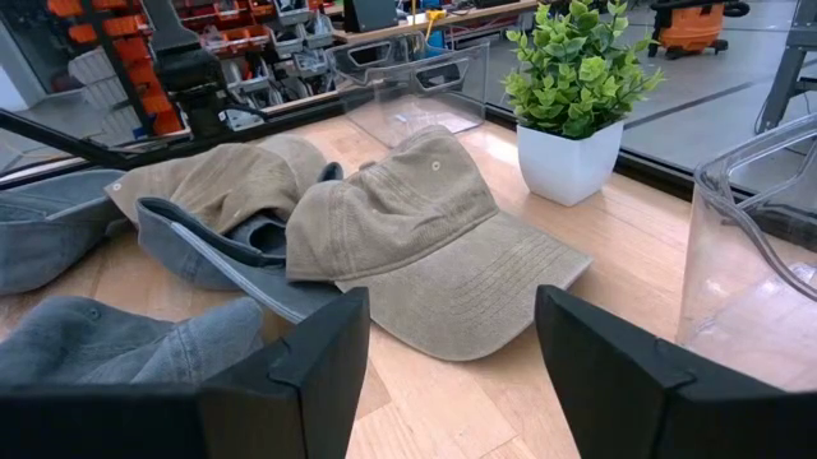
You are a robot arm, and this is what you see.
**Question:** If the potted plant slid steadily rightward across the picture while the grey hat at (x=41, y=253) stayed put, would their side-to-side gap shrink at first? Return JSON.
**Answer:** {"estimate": "no"}

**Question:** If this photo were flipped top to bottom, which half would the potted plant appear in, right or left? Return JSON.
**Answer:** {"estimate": "right"}

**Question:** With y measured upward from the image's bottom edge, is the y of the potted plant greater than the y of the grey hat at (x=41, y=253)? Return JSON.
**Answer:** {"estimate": "yes"}

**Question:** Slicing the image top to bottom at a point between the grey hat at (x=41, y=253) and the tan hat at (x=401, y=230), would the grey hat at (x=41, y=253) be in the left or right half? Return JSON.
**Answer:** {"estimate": "left"}

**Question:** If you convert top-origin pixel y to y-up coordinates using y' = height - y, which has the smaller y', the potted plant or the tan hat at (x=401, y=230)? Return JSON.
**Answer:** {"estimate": "the tan hat"}

